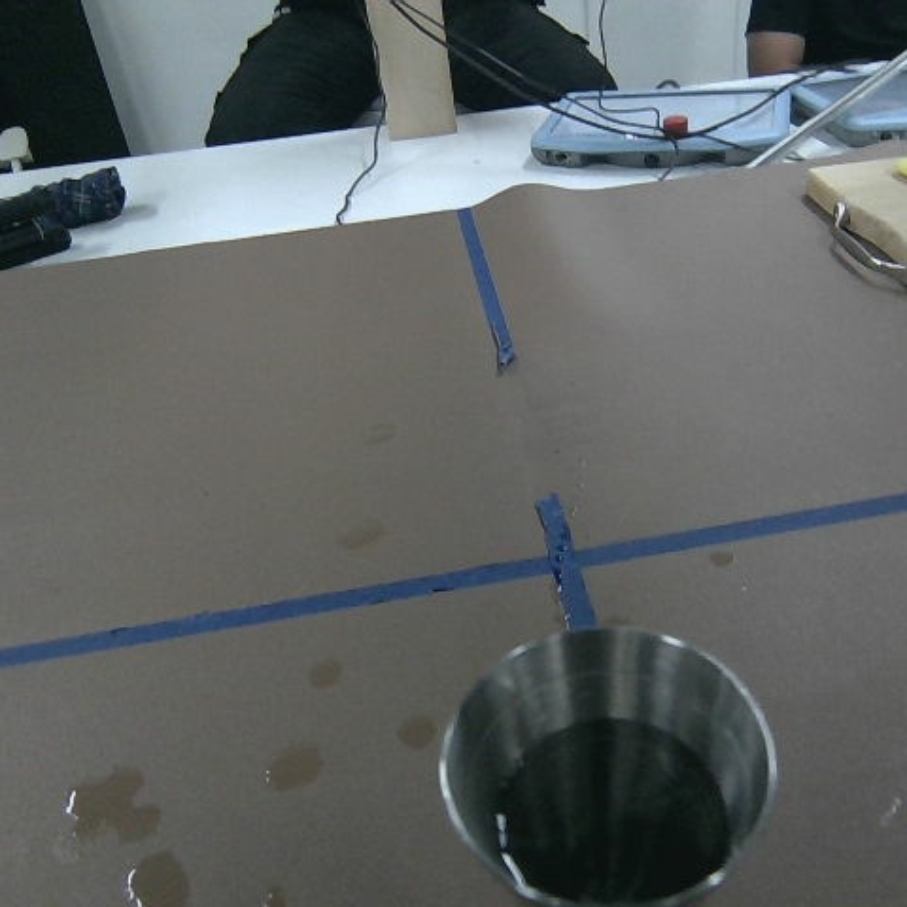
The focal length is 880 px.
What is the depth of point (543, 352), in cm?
46.3
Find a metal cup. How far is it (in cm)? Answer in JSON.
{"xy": [611, 756], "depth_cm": 15.3}
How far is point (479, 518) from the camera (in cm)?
35.7
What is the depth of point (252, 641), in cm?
31.1
